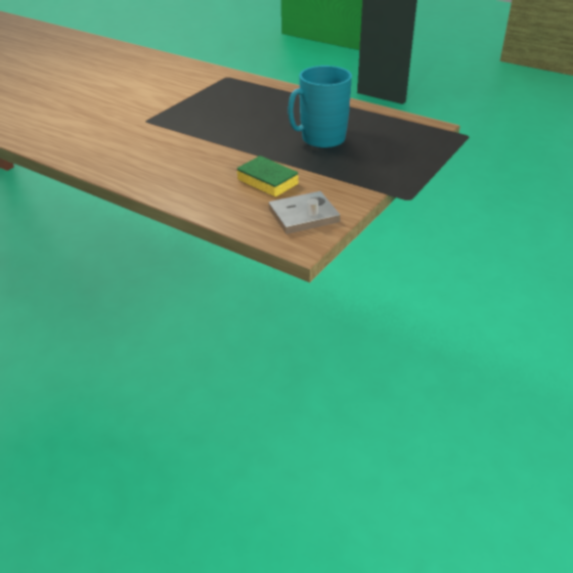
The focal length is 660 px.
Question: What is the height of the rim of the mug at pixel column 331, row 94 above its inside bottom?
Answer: 125 mm

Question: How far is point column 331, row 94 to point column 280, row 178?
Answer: 204 mm

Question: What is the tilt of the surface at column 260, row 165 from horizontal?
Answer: 0°

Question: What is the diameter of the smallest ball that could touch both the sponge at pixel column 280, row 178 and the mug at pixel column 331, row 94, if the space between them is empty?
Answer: 110 mm

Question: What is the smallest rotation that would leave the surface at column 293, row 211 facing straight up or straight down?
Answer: 2°

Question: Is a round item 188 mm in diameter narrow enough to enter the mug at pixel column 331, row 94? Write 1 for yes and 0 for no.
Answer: 0

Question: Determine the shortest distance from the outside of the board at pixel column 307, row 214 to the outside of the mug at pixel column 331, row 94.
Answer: 189 mm

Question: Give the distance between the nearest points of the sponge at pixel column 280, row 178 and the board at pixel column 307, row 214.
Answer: 32 mm

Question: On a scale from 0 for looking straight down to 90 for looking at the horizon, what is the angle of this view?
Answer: 51°

